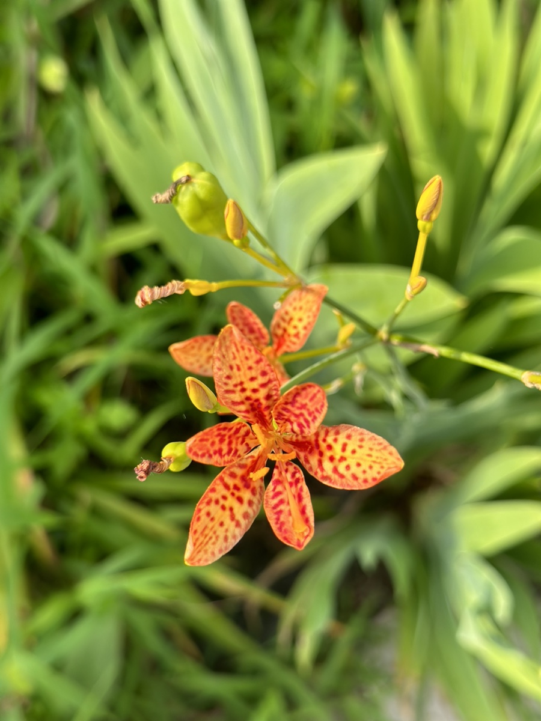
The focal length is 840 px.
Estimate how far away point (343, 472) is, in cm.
19.7
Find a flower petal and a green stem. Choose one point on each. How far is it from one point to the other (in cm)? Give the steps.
Flower petal: at (224, 512), depth ≈ 19.6 cm
Green stem: at (457, 355), depth ≈ 21.6 cm
Offset in the image plane ≈ 6.9 cm
Depth offset = 21.6 − 19.6 = 2.0 cm
Straight-line distance = √(offset in the image plane² + depth offset²) = √(6.9² + 2.0²) = 7.2 cm
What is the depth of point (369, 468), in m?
0.192
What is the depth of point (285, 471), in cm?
20.4
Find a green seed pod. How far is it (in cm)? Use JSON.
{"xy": [199, 200], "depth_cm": 21.6}
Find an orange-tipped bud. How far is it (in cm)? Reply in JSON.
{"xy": [430, 203], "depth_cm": 20.6}
